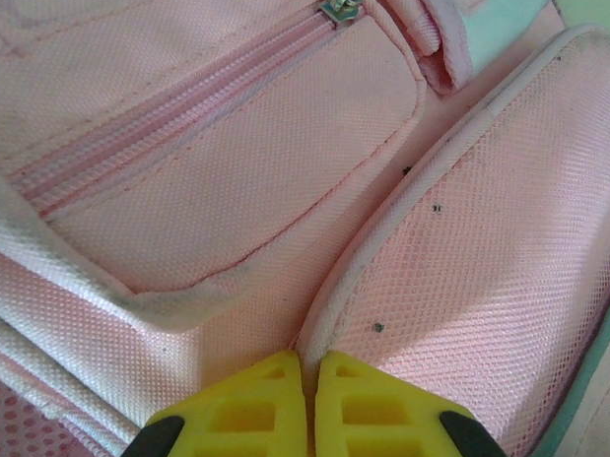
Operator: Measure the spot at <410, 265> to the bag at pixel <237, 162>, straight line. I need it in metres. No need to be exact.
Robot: 0.05 m
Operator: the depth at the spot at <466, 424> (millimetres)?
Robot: 61 mm
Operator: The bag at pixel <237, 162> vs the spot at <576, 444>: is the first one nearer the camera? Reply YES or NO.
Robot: YES
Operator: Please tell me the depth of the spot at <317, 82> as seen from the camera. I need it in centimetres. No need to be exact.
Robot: 11 cm
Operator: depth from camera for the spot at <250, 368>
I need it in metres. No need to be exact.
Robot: 0.08 m
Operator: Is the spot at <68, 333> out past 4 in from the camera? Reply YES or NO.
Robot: NO
